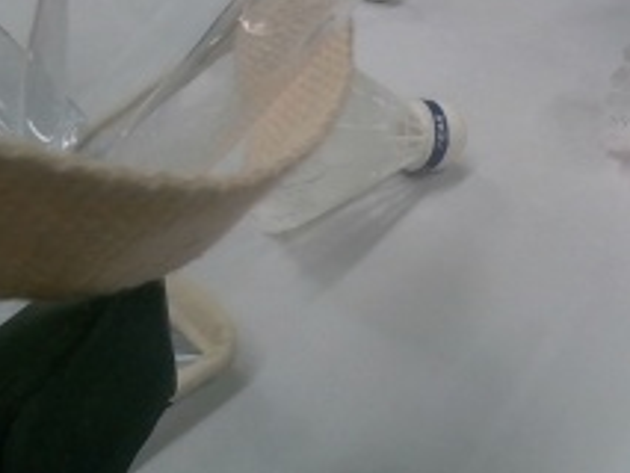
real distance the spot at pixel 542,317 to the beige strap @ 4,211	155 mm
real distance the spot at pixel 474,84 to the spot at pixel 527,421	186 mm
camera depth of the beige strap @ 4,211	62 mm
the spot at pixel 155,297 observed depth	86 mm
